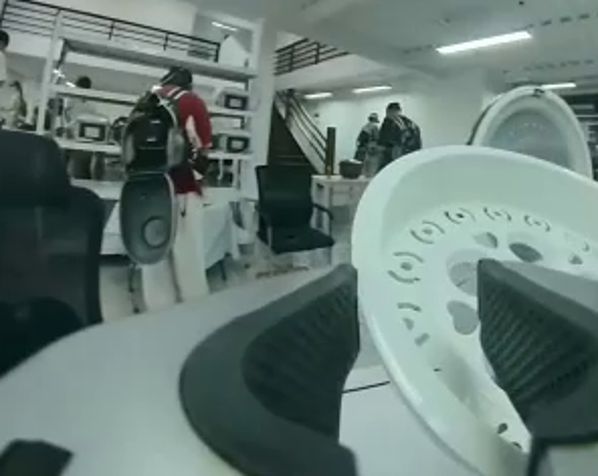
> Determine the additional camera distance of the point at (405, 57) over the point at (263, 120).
2.0ft
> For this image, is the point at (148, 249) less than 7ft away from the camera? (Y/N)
Y
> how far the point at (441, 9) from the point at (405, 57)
5.6ft
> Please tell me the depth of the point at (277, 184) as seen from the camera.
9.0ft
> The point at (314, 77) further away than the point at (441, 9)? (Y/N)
Y
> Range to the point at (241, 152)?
10.5ft
